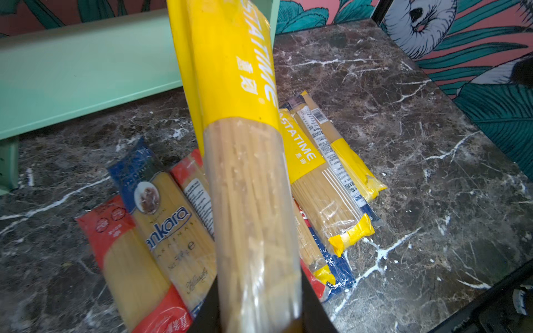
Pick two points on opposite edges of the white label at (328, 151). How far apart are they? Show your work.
Real size ≈ 20.4 cm
Edge pixels: (302, 108), (361, 207)
Apparent size = √((361 − 302)² + (207 − 108)²) = 115 px
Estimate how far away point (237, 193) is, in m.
0.068
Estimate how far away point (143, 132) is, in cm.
40.0
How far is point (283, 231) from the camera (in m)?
0.070
